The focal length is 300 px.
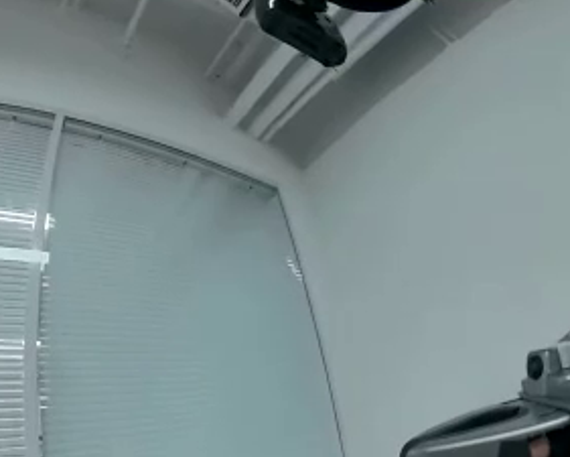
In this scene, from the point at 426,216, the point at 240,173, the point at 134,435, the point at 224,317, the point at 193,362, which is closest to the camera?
the point at 134,435

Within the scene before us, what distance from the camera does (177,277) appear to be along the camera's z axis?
94.8cm

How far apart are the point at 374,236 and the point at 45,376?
138.0cm

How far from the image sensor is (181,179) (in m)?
1.236

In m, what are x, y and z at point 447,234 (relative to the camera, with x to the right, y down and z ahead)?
(0.656, -0.006, 1.244)

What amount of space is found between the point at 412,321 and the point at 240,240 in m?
0.773

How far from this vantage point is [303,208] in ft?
5.807

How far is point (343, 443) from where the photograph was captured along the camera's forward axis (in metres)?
1.050

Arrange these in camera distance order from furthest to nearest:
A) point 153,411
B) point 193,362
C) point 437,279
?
point 437,279 → point 193,362 → point 153,411

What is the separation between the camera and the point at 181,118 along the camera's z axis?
4.839 ft

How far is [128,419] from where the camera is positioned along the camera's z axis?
1.904ft

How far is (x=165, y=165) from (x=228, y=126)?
603 millimetres

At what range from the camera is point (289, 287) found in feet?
4.355

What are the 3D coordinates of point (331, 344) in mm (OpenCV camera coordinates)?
(219, 495, 1291)

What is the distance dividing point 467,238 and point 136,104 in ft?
4.805

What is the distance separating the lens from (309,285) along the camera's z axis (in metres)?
1.413

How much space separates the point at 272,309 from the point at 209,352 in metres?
0.367

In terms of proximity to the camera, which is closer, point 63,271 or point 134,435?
point 134,435

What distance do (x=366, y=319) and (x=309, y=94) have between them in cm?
124.4

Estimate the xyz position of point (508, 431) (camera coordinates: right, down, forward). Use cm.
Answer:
(13.5, 10.1, 13.3)

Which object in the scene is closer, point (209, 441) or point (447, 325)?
point (209, 441)

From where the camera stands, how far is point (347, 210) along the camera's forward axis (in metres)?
1.627

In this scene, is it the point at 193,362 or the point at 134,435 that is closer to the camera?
the point at 134,435
